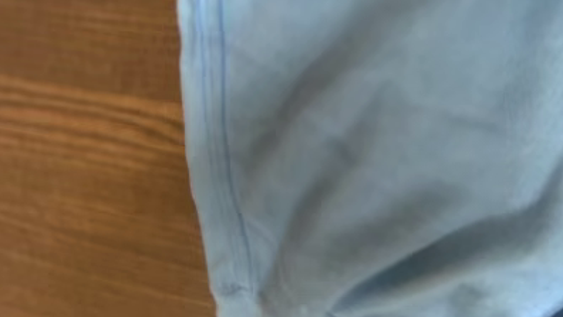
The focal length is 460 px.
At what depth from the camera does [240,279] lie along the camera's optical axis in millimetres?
219

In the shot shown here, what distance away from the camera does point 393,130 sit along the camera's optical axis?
17.8 cm

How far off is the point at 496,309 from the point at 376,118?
9.7 centimetres

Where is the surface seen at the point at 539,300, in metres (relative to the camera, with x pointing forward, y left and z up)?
(0.179, -0.107, -0.059)

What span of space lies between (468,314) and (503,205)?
53mm

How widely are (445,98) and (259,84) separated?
0.072 metres

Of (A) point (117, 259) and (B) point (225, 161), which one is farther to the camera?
(A) point (117, 259)

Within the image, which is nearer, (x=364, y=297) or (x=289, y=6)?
(x=289, y=6)

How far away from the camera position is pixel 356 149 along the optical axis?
0.605 feet

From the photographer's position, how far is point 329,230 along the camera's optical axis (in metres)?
0.198

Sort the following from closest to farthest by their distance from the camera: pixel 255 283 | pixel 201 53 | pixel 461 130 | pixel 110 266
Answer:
1. pixel 461 130
2. pixel 201 53
3. pixel 255 283
4. pixel 110 266

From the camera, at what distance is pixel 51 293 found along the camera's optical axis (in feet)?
0.843

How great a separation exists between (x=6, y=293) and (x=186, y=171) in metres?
0.145

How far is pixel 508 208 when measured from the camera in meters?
0.173

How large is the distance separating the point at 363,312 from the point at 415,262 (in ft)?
0.118

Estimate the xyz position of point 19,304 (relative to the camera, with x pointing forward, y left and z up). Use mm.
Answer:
(267, 148, -83)

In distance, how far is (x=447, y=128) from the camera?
0.563 feet

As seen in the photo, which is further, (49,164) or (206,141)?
(49,164)

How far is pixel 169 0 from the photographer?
18.9 cm

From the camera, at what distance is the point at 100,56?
0.674 ft

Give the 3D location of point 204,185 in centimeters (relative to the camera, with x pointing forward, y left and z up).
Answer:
(20.9, 3.4, -1.2)

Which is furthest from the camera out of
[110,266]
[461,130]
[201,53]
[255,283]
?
[110,266]

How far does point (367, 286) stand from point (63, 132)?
156 millimetres
